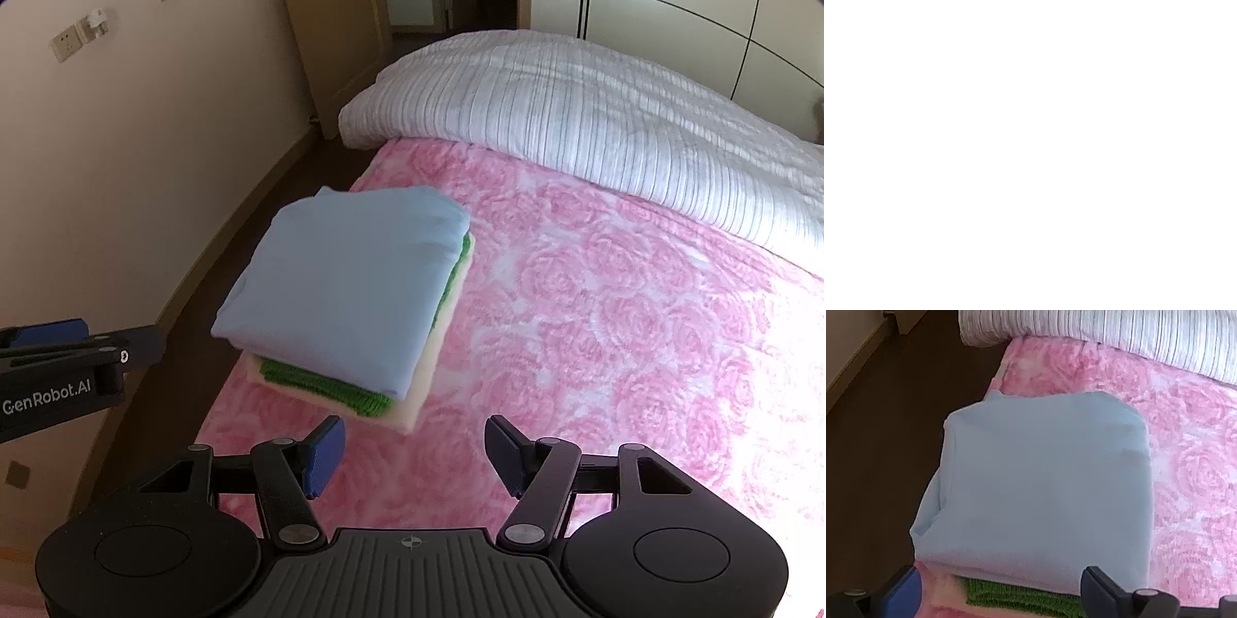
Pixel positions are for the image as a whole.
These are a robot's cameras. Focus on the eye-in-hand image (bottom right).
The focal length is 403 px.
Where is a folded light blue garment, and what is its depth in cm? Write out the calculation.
Location: (1037, 488)
Edges: (930, 481), (1153, 499)
Size in the image = sqrt((1153 - 930)**2 + (499 - 481)**2) = 224 px
Physical size ~ 24.3 cm
Distance from the camera = focal length * physical size / size in the image = 403 * 24.3 / 224 = 43.7 cm
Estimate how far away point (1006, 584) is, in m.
0.39
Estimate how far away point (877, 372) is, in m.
1.55
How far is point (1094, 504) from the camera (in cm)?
39.4
